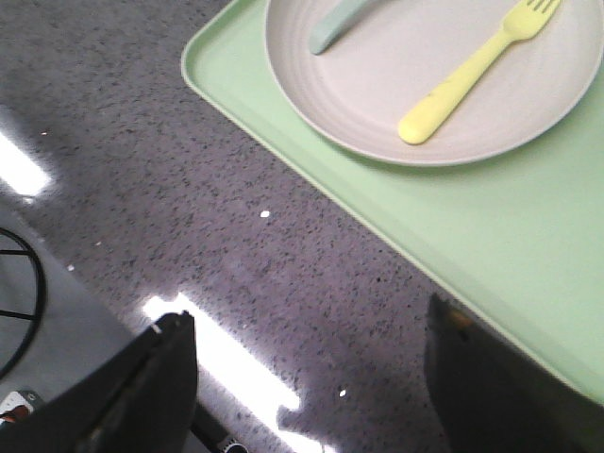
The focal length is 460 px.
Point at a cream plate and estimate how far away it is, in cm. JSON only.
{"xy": [353, 90], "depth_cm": 33.4}
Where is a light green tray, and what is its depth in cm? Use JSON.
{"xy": [504, 228], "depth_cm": 29.0}
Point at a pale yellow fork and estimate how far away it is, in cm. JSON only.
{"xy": [527, 18], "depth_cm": 33.4}
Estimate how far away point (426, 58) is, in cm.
33.7
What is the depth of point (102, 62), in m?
0.374
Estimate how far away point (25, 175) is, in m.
0.349
